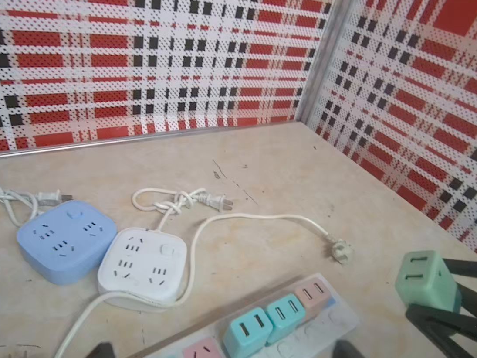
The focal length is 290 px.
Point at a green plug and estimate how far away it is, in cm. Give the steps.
Location: (424, 281)
Edge pixels: (397, 276), (456, 282)
Size in pixels = √((456 − 397)² + (282 − 276)²) = 59 px
Physical size ≈ 4.3 cm
Depth = focal length × physical size ÷ size in pixels = 290 × 4.3 ÷ 59 = 21.1 cm
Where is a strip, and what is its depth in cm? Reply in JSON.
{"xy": [292, 348], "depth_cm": 32.1}
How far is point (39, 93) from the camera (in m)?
0.535
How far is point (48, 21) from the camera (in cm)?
47.7
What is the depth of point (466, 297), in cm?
23.9
